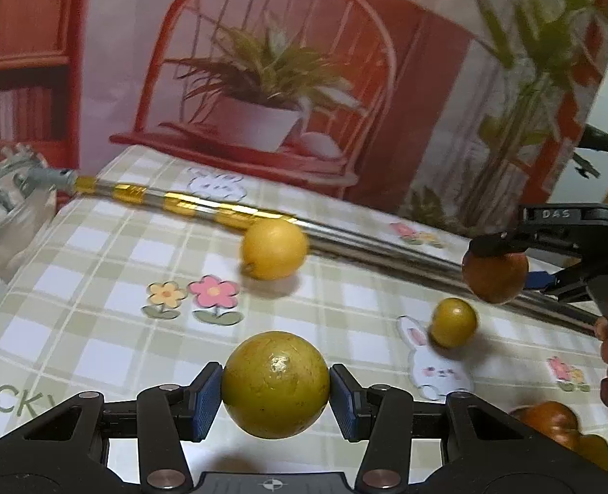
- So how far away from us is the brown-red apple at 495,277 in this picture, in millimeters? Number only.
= 293
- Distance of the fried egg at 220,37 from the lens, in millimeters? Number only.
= not in frame
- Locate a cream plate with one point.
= no cream plate in this image
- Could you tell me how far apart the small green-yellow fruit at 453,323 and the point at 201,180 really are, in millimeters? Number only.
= 323
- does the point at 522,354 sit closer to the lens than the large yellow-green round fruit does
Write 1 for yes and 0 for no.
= 0
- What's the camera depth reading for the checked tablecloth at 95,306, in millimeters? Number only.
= 231
